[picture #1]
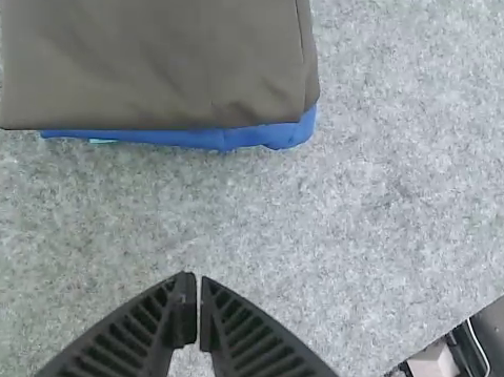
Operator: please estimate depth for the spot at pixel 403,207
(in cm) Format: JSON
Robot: {"estimate_cm": 33.3}
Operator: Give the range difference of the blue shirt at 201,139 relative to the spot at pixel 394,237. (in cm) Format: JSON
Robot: {"estimate_cm": -7.4}
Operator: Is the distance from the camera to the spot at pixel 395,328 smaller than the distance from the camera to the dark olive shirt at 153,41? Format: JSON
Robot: {"estimate": false}
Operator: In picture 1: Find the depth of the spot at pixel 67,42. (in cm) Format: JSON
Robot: {"estimate_cm": 22.0}
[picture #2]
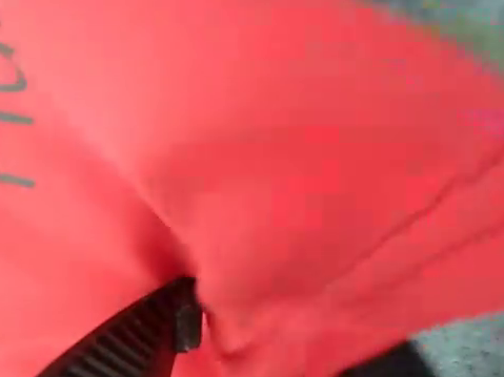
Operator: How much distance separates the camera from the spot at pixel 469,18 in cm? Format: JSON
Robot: {"estimate_cm": 7.7}
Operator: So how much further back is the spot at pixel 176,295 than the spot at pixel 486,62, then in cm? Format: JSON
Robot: {"estimate_cm": 3.7}
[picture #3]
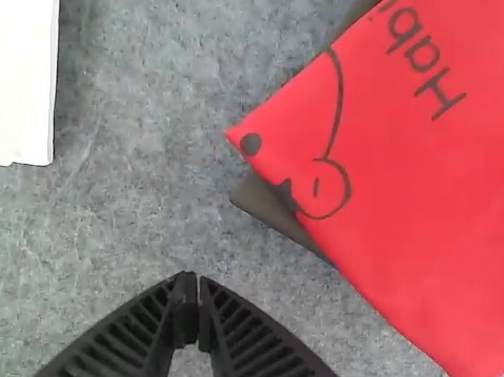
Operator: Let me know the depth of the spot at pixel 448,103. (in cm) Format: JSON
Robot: {"estimate_cm": 20.1}
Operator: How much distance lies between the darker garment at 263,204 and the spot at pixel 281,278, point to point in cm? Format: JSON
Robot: {"estimate_cm": 6.3}
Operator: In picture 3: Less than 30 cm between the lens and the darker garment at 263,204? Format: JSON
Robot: {"estimate": true}
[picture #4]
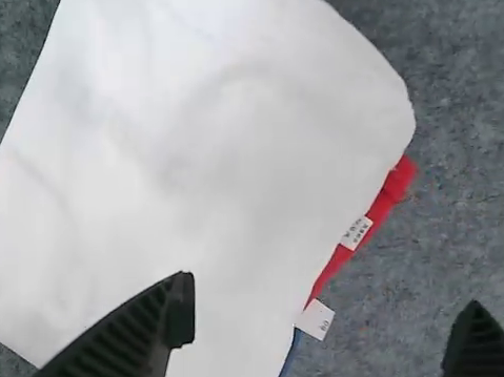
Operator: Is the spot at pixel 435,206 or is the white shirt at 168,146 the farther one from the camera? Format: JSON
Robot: {"estimate": "spot at pixel 435,206"}
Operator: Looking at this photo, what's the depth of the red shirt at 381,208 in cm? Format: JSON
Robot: {"estimate_cm": 19.9}
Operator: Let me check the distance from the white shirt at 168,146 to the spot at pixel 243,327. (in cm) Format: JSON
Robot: {"estimate_cm": 8.1}
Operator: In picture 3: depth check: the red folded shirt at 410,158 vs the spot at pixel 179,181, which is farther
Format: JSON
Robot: {"estimate": "spot at pixel 179,181"}
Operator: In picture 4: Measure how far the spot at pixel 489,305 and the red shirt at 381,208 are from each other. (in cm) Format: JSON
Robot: {"estimate_cm": 18.4}
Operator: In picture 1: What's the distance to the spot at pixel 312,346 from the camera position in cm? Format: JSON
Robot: {"estimate_cm": 29.5}
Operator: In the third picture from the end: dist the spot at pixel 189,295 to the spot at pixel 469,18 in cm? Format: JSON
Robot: {"estimate_cm": 8.6}
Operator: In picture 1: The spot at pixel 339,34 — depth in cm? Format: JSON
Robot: {"estimate_cm": 33.3}
